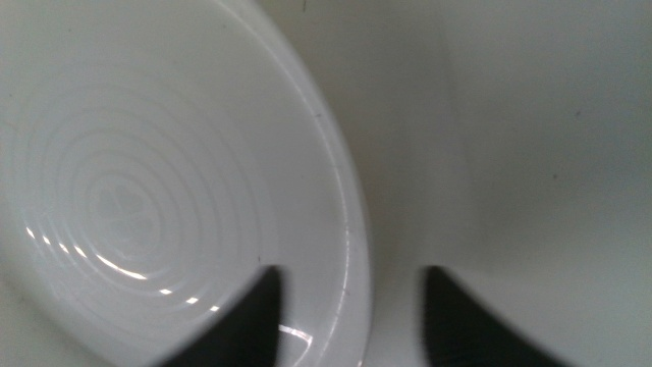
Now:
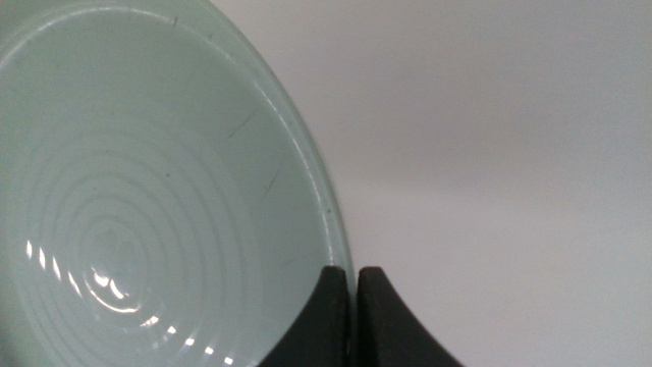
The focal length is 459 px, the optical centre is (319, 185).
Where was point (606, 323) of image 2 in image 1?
out of view
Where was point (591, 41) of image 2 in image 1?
out of view
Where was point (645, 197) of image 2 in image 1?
out of view
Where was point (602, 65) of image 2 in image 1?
out of view
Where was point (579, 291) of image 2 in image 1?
out of view
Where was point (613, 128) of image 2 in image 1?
out of view
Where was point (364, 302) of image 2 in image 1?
on the gripper
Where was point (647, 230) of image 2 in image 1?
out of view
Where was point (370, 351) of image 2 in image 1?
on the gripper
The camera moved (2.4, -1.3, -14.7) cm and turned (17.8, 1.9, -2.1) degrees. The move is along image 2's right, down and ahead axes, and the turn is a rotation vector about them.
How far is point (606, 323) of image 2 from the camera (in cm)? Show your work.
In image 1: out of view, so can't triangulate
Depth ≈ 21.9 cm
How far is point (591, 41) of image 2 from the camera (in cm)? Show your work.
In image 1: out of view, so can't triangulate
Depth ≈ 22.4 cm
